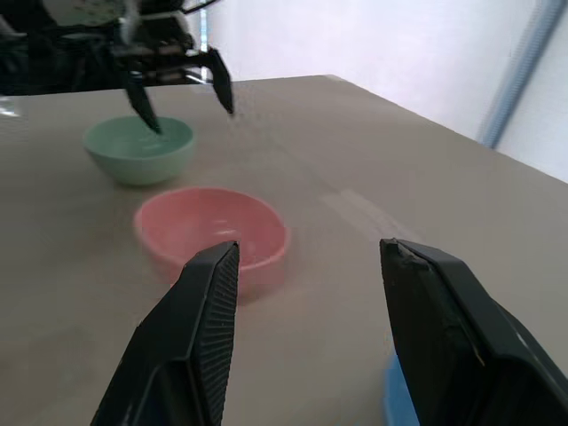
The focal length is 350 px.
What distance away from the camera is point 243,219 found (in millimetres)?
351

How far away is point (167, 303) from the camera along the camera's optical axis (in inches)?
2.70

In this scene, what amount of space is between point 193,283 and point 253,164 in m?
0.432

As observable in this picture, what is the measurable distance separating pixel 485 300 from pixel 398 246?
0.090 ft

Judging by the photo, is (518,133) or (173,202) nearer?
(173,202)

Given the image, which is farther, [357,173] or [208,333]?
[357,173]

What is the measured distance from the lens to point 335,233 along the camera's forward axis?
39.0 centimetres

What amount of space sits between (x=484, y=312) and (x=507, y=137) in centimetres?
87.7

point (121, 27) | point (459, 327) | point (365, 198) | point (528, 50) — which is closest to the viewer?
point (459, 327)

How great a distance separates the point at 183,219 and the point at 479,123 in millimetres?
781

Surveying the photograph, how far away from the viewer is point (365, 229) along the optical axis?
40.4 cm

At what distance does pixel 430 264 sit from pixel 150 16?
0.344 metres

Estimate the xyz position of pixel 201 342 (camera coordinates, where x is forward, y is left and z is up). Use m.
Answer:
(0.061, 0.014, -0.023)

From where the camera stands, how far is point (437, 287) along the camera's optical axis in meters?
0.070

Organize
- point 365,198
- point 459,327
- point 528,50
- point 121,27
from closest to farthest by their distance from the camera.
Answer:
point 459,327 → point 121,27 → point 365,198 → point 528,50

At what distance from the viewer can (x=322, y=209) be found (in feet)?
1.395

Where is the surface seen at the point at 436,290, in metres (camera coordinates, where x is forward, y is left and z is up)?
(0.069, -0.031, -0.015)

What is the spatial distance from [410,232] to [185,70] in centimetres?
30.4

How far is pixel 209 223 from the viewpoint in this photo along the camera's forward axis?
0.347m

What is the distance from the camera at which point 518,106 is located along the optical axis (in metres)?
0.748

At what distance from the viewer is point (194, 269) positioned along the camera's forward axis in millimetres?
77

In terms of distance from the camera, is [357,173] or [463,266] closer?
[463,266]

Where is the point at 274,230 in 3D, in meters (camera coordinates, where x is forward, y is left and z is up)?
(0.328, 0.005, -0.016)
